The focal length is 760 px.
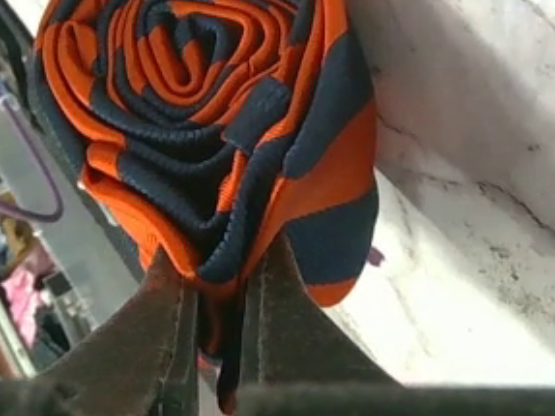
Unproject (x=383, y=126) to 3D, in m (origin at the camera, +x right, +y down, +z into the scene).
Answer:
(0.023, -0.018, 0.166)

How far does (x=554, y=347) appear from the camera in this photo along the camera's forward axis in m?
0.15

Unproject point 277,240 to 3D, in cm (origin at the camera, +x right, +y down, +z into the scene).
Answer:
(0.0, 0.5, 13.0)

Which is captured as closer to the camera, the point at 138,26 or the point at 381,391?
the point at 381,391

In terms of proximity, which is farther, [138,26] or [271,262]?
[138,26]

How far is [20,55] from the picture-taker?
512mm

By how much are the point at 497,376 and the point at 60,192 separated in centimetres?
50.0

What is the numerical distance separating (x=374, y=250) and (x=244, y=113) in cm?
9.1

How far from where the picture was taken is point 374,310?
0.725 feet

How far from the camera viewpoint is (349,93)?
127mm

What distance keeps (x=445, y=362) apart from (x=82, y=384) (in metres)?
0.14

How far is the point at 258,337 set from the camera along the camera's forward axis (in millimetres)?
92

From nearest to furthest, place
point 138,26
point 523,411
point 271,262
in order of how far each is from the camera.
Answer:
point 523,411, point 271,262, point 138,26

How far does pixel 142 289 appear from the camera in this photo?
0.11 meters

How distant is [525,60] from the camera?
121 mm

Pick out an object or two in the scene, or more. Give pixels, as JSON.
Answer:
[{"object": "orange-and-navy striped tie", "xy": [207, 74]}]

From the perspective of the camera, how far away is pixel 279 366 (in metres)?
0.08

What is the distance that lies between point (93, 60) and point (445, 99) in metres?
0.07
